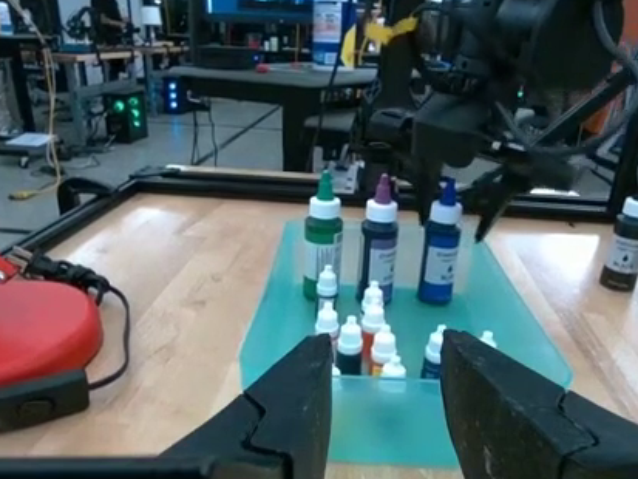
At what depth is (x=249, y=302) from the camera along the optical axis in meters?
0.476

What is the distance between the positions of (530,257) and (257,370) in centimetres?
42.7

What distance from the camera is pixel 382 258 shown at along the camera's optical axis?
449 mm

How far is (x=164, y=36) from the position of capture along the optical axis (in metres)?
4.493

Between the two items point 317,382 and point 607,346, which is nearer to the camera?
point 317,382

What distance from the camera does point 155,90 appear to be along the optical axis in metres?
4.803

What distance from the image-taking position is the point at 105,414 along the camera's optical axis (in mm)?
331

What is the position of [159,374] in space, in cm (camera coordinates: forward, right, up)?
(37.3, -11.8, -10.1)

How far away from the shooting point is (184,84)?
129.4cm

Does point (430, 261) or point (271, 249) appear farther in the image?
point (271, 249)

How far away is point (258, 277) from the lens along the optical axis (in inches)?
20.74

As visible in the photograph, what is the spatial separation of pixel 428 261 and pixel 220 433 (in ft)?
1.369

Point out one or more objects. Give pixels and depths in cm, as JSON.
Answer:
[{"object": "green cap", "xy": [326, 187], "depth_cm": 44.5}, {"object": "purple cap", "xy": [382, 192], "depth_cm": 43.9}]

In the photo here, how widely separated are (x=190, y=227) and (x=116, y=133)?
4085 mm

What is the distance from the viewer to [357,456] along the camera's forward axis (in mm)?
290

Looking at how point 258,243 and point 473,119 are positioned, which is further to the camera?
point 258,243

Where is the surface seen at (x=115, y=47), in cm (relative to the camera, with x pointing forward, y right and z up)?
(392.5, -156.1, 147.4)

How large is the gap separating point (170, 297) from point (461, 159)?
295mm
